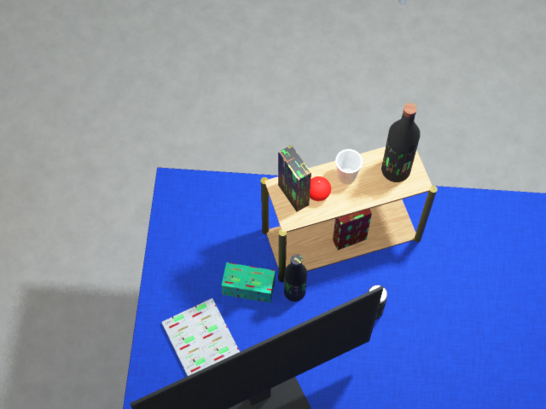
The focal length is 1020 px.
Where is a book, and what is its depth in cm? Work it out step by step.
Position in the image: (200, 336)
Opposite edges: (175, 349), (225, 325)
Size in pixels = sqrt((225 - 175)^2 + (349 - 325)^2) = 55 px
Physical size ≈ 14.8 cm
Distance = focal length * physical size / size in pixels = 1020 * 14.8 / 55 = 274.5 cm
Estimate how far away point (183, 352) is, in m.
2.715
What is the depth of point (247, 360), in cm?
226.0
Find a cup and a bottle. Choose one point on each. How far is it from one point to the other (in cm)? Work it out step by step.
Cup: at (348, 165), depth ≈ 260.0 cm
Bottle: at (401, 146), depth ≈ 243.0 cm
Difference across the image ≈ 12.1 cm
Depth difference = 260.0 - 243.0 = 17.0 cm
Total distance = sqrt(difference across the image^2 + depth difference^2) = sqrt(12.1^2 + 17.0^2) = 20.9 cm
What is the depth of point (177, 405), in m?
2.302
